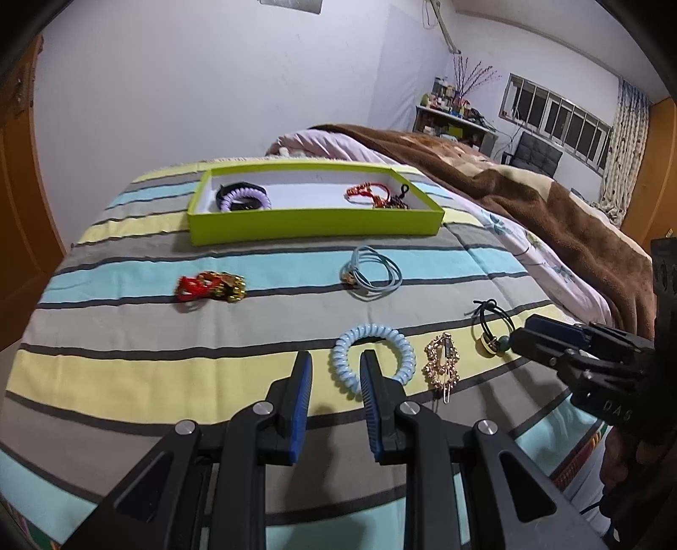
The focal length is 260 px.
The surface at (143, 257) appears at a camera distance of 7.9 inches.
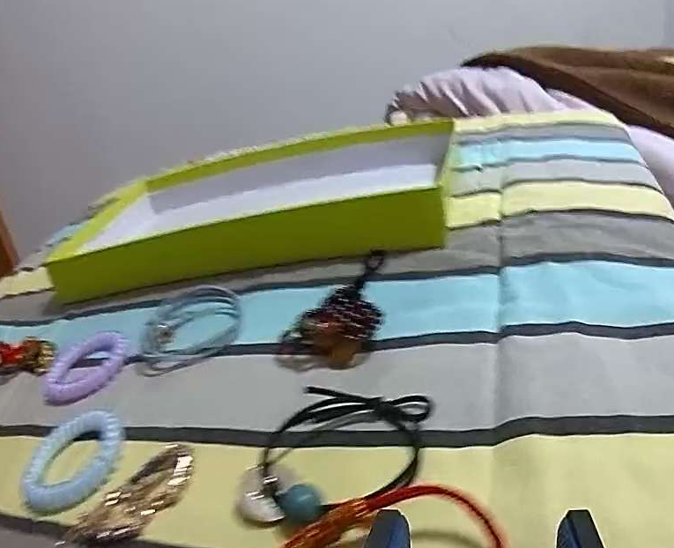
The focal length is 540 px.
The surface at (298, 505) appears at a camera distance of 5.8 inches.
